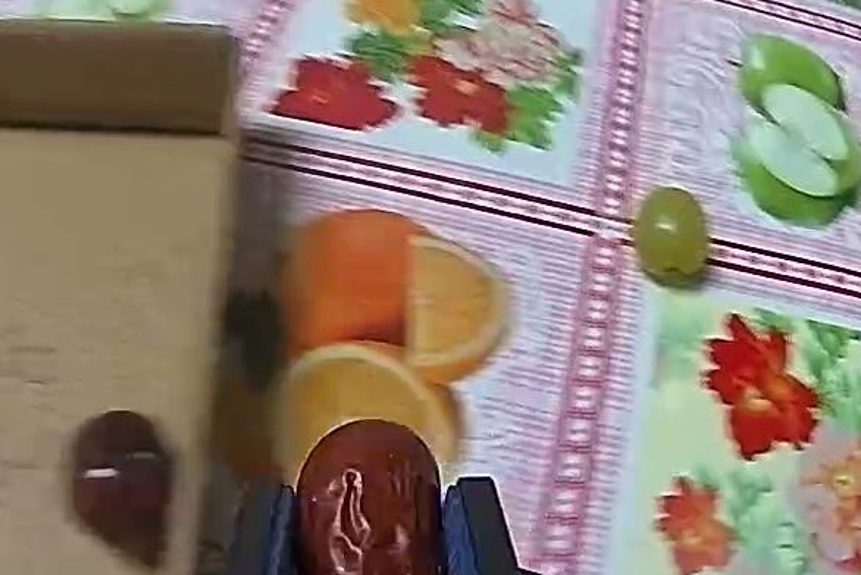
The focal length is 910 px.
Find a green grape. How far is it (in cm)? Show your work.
Pixel: (669, 233)
Endpoints: (670, 187), (670, 283)
Size in pixels = 283 - 187 = 96 px
Real size ≈ 2.6 cm
Depth = focal length * real size / size in pixels = 910 * 2.6 / 96 = 24.6 cm
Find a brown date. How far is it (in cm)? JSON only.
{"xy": [366, 486], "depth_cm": 11.5}
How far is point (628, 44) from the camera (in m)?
0.296
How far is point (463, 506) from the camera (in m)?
0.111
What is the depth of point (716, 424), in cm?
21.5
